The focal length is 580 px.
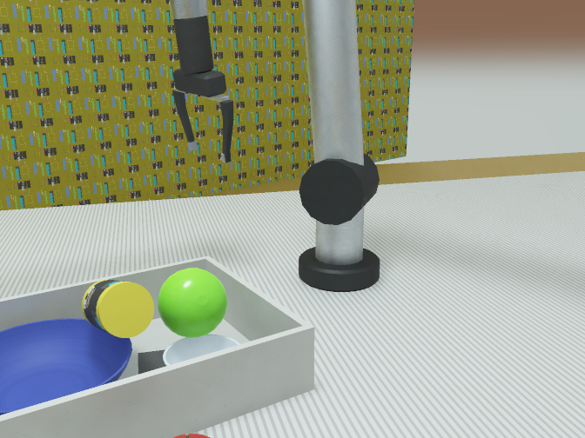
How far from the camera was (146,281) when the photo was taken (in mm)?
769

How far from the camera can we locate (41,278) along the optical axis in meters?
0.94

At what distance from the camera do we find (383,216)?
4.189 ft

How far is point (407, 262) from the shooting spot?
1011 mm

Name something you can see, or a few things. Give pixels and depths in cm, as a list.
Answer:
- bottle (118, 308): 58.9 cm
- bowl (32, 366): 65.4 cm

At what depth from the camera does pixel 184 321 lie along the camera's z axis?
636 mm

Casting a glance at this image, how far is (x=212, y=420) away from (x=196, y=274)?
163 mm

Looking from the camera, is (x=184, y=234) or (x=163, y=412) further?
(x=184, y=234)

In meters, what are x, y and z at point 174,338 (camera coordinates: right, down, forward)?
(-0.151, 0.153, 0.737)

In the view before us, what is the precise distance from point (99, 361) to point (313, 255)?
1.303ft

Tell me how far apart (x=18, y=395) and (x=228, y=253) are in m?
0.50

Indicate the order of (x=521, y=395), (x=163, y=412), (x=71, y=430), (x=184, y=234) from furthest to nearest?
(x=184, y=234) → (x=521, y=395) → (x=163, y=412) → (x=71, y=430)

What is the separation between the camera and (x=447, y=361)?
27.38 inches

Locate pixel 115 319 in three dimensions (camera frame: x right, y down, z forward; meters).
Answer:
(-0.181, 0.103, 0.586)

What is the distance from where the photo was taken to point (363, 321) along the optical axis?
794mm

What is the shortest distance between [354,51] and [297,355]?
0.45 m

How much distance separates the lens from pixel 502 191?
4.887ft

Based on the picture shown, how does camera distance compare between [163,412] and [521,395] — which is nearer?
[163,412]
